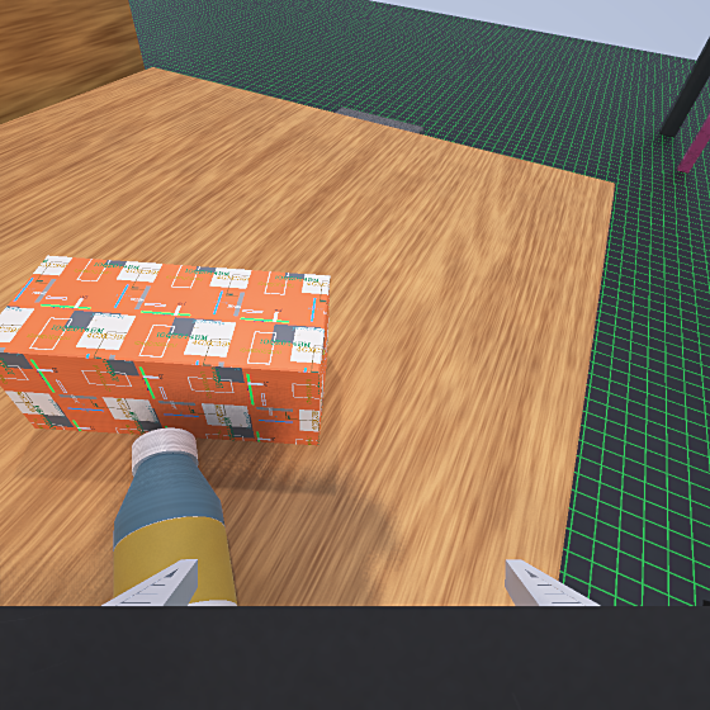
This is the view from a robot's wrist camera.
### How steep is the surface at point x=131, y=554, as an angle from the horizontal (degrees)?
about 31°

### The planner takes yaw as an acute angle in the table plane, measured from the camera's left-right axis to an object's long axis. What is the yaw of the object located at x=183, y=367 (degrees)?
about 2°

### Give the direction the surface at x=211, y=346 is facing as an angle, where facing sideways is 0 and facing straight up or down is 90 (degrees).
about 90°

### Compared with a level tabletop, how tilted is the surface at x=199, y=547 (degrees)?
about 37°

